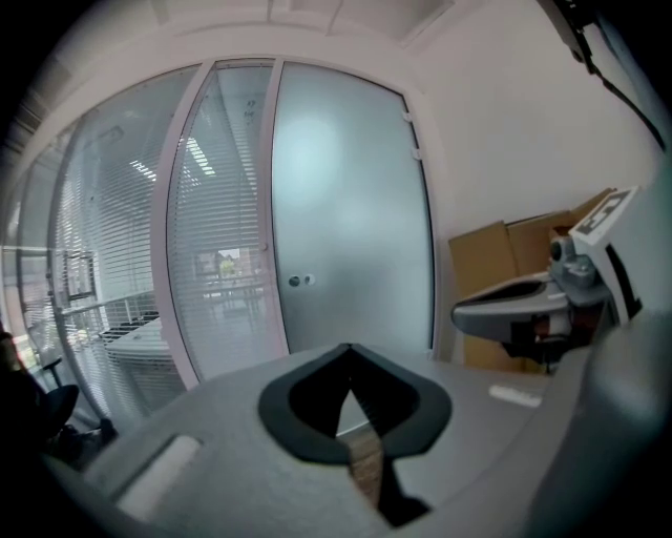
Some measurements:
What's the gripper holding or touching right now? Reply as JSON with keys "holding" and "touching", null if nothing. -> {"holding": null, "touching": null}
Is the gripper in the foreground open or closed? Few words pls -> Open, with the tips close together
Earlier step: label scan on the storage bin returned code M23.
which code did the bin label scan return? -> M23
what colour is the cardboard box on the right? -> Brown
The point at x=419, y=212 or the point at x=290, y=142: which one is nearer the camera? Answer in a sentence. -> From the camera's viewpoint, the closer of the point at x=419, y=212 and the point at x=290, y=142 is the point at x=290, y=142.
Could you estimate how far the door @ x=348, y=210 is from the camera (millimeters)? Answer in a sentence. -> From where the picture was taken, the door @ x=348, y=210 is about 661 mm away.
